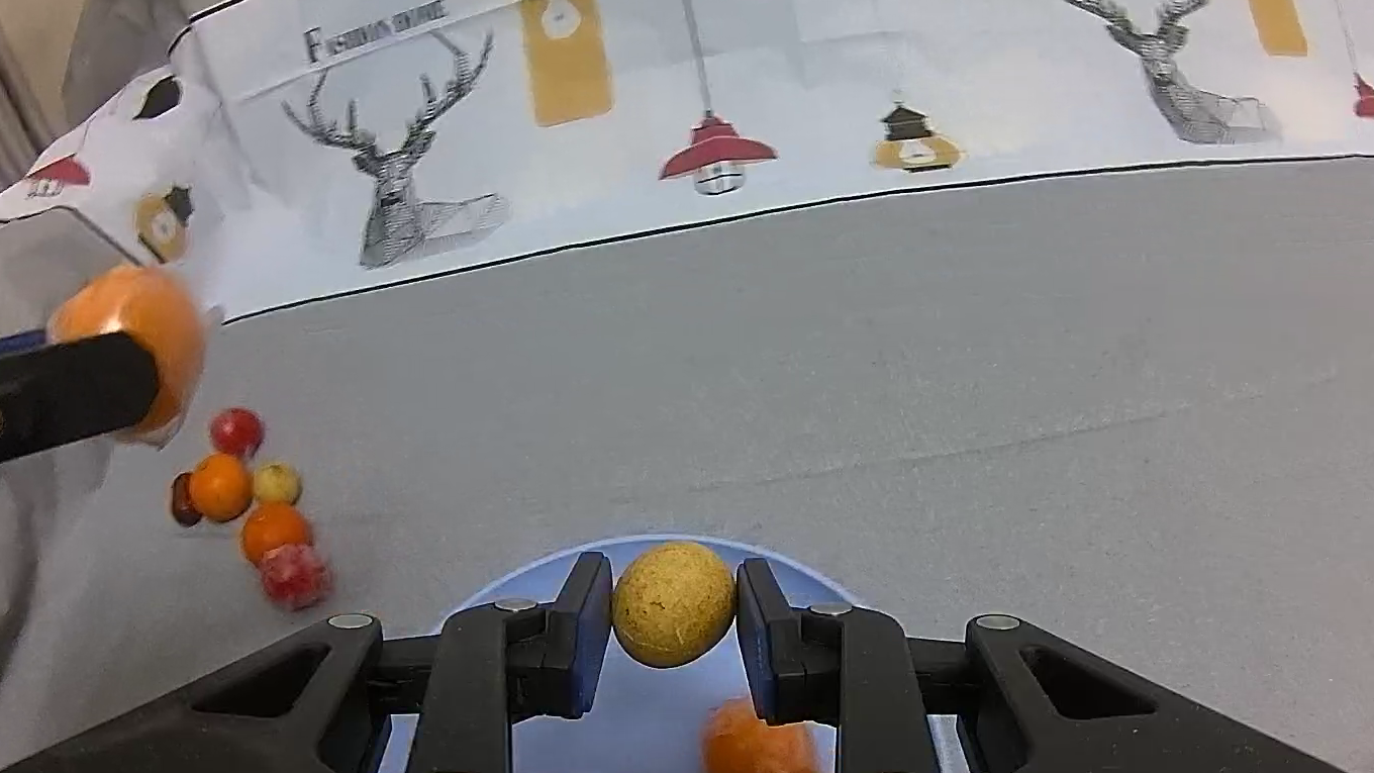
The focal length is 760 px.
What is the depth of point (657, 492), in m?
0.33
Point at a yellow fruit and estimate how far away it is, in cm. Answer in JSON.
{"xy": [673, 602], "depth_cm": 12.8}
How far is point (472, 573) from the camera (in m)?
0.32
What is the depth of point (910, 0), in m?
0.49
